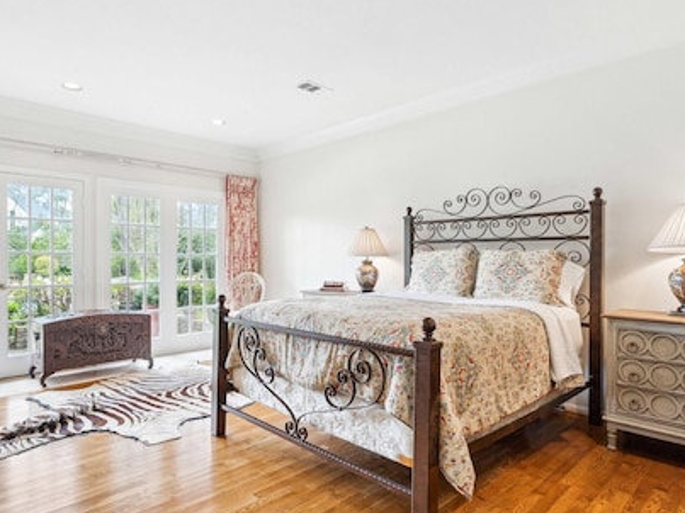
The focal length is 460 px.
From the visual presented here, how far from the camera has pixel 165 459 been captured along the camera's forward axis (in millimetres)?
2365

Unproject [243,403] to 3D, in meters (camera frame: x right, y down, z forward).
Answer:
(-0.75, 1.10, 3.34)

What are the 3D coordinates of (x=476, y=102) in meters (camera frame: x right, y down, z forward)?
(1.07, -1.25, 4.04)

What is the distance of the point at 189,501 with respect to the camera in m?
1.95

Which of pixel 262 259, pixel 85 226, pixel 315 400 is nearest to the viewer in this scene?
pixel 315 400

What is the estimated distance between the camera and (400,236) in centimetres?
454

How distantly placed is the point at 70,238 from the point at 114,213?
528 mm

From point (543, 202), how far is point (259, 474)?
9.19 feet

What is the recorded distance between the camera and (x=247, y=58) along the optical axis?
334 centimetres

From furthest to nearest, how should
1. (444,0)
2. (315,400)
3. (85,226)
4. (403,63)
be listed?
(85,226)
(403,63)
(444,0)
(315,400)

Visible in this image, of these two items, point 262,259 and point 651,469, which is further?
point 262,259

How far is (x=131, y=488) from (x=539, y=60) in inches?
148

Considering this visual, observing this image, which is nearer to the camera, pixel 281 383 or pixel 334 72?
pixel 281 383

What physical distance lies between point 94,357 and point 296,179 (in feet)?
9.73

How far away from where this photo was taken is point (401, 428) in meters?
1.87

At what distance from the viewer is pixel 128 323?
4218mm

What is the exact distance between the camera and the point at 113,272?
465cm

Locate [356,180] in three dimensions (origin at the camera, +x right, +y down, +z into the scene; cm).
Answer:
(11, -78, 494)

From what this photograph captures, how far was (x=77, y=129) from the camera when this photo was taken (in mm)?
4410

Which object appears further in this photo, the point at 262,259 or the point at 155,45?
the point at 262,259

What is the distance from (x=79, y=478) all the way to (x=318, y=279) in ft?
11.2

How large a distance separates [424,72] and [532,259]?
161cm

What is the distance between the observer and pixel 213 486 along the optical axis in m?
2.10
